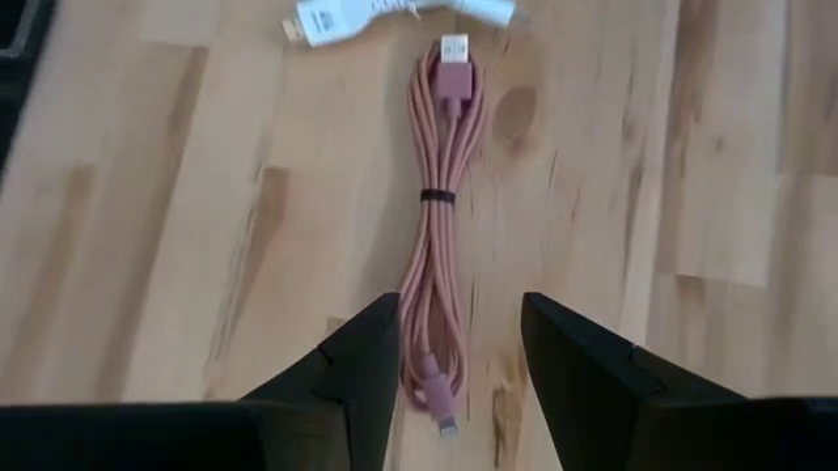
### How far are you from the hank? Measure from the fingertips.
7.3 cm

